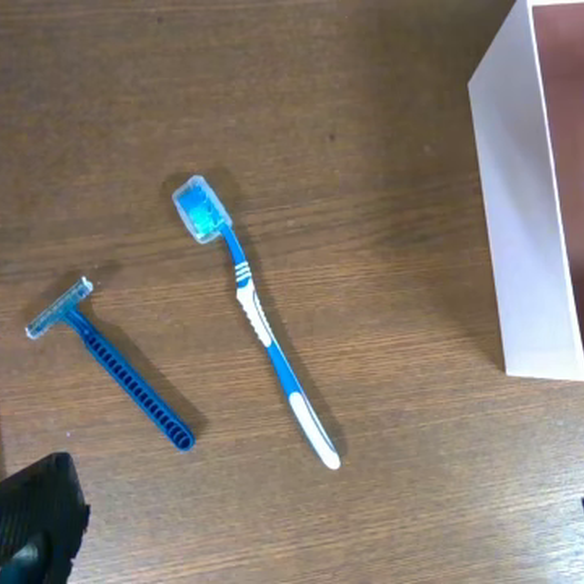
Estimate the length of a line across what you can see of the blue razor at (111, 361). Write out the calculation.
Real size ≈ 11.3 cm
Opposite edges: (54, 304), (194, 443)
Size in the image = √((194 − 54)² + (443 − 304)²) = 197 px
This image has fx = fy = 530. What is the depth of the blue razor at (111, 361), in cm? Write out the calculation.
Distance from the camera = focal length × real size / size in the image = 530 × 11.3 / 197 = 30.4 cm
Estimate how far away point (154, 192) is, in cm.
32.4
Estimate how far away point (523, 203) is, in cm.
27.3
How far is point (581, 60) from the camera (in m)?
0.328
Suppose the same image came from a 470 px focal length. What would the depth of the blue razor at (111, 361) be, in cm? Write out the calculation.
Distance from the camera = focal length × real size / size in the image = 470 × 11.3 / 197 = 27.0 cm
